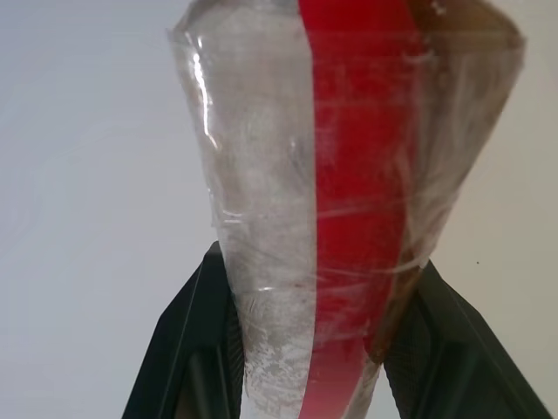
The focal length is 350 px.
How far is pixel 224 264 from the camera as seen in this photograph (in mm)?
74

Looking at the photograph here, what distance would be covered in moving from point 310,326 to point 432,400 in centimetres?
2.6

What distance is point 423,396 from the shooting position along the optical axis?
6.4 centimetres

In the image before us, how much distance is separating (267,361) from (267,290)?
20mm

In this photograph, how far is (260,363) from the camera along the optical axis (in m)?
0.076

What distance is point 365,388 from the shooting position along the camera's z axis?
81 mm

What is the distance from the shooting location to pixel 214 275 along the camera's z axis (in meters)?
0.071

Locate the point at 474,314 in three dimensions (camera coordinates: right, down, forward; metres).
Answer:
(0.038, 0.020, 0.068)

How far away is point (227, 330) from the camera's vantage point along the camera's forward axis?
0.206ft

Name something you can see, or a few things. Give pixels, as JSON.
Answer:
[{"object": "red label strip", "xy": [357, 201]}, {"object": "bottle", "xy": [349, 175]}]

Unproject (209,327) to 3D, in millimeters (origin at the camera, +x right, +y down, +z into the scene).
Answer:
(-13, 21, 62)

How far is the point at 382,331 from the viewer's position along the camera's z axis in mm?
70

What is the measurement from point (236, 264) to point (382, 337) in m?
0.033

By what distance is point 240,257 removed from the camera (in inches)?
2.68
